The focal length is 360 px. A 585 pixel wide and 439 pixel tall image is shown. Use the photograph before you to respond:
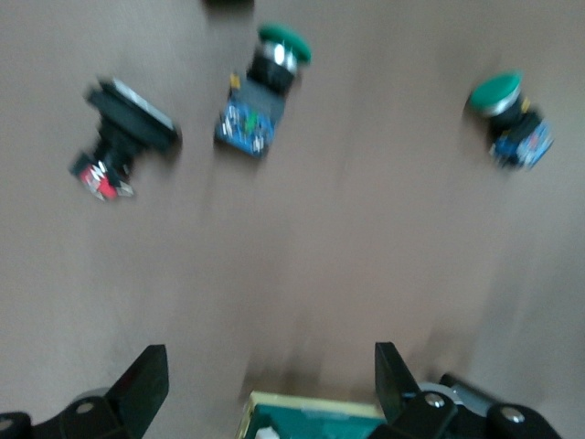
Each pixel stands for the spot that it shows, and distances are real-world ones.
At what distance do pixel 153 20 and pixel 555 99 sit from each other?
0.351m

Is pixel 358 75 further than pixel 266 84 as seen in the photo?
Yes

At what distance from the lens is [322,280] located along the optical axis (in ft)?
0.917

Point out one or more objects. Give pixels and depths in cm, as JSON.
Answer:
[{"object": "load switch", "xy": [249, 121], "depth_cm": 21.3}]

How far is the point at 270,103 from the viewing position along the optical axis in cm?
21.5

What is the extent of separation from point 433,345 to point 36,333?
1.028ft

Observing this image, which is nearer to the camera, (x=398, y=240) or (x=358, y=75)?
(x=358, y=75)

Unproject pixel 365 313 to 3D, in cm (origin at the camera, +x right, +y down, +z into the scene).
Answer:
(5.9, 7.8, 29.7)

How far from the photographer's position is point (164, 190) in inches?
9.17

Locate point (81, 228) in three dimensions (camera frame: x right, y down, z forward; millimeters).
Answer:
(-134, 5, 221)

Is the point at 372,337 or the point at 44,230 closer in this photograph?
the point at 44,230

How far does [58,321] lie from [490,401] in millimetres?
331

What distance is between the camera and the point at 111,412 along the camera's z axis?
0.333ft

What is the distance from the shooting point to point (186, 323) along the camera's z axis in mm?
251

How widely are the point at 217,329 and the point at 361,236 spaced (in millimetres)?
132

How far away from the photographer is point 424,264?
0.309 metres

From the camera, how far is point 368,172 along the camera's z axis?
10.97 inches

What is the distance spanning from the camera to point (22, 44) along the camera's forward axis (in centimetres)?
19.9
